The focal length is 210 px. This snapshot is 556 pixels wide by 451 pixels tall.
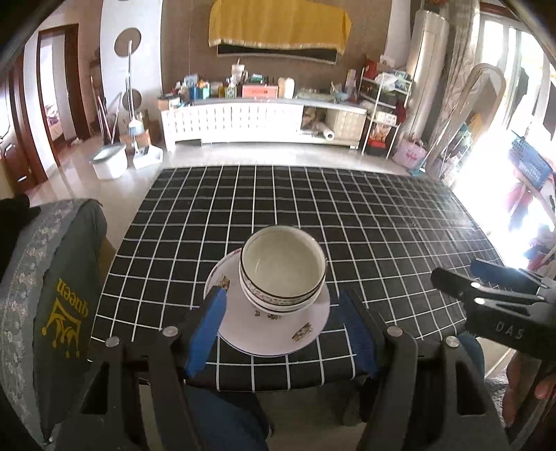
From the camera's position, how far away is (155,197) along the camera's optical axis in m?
0.48

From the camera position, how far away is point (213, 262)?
37.7 centimetres

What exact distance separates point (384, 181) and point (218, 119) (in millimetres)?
1397

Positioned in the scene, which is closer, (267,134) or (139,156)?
(139,156)

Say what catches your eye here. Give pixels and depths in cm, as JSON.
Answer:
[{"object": "white tub", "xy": [109, 161], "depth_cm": 112.3}, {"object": "white low cabinet", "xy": [243, 119], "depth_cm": 152.0}, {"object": "black checked table", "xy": [348, 214], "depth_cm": 50.8}, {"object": "white flowered plate", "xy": [278, 330], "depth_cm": 28.6}]

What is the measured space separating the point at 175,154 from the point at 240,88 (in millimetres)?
755

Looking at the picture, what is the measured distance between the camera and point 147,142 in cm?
142.7

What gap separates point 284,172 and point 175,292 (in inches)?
17.59

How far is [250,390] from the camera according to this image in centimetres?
23.3

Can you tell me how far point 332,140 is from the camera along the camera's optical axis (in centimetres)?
179.1

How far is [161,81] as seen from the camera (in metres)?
1.37

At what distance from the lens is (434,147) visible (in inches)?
65.98

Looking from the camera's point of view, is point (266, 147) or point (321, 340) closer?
point (321, 340)

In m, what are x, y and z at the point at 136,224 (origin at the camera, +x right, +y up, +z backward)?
(-0.343, 0.019, -0.414)

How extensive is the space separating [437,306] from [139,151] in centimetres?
201.3

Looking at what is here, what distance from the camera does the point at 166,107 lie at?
128.5 cm

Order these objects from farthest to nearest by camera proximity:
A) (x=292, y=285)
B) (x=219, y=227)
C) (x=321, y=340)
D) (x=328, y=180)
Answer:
(x=328, y=180)
(x=219, y=227)
(x=321, y=340)
(x=292, y=285)

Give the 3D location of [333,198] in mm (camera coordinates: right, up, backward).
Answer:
(137, 89, -547)
